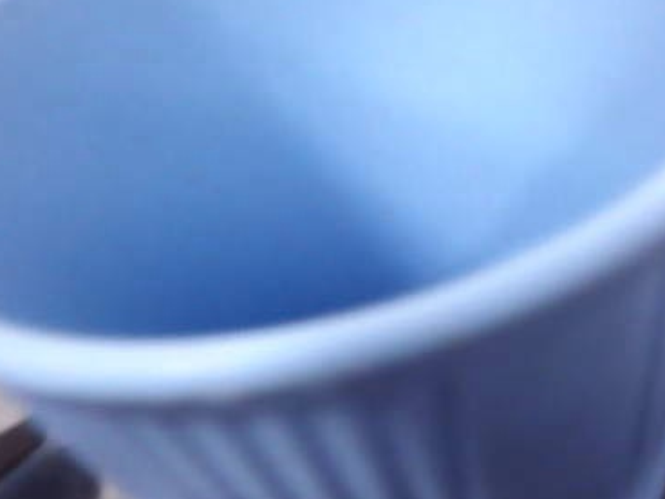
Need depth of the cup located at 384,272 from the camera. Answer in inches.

5.6 inches

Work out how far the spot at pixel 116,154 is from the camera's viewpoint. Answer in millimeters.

104 millimeters

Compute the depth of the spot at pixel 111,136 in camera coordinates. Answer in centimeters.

10.4 centimeters

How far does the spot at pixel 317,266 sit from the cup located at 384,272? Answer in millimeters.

13 millimeters

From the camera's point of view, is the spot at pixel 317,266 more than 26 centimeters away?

No

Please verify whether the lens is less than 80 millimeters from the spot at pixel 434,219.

No

